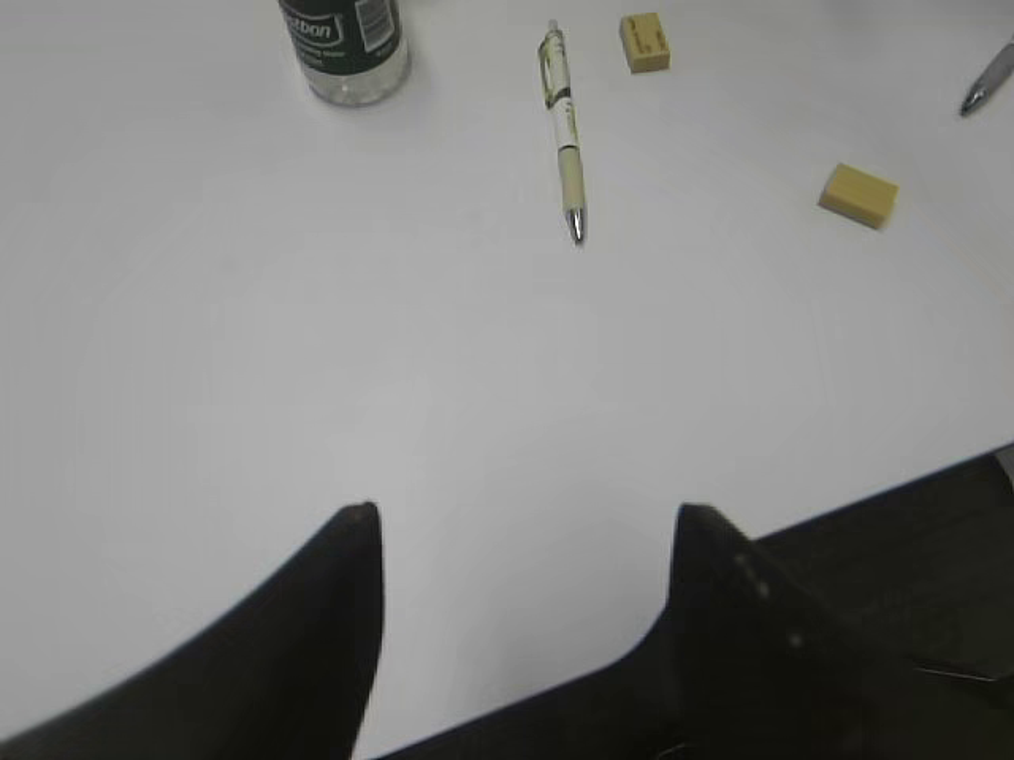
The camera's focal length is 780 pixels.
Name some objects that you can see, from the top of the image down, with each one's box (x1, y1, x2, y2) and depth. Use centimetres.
yellow wooden block: [621, 13, 670, 73], 42.9 cm
white and beige pen: [539, 21, 588, 245], 42.7 cm
gray pen: [960, 40, 1014, 117], 42.2 cm
yellow wooden block: [819, 165, 898, 230], 38.4 cm

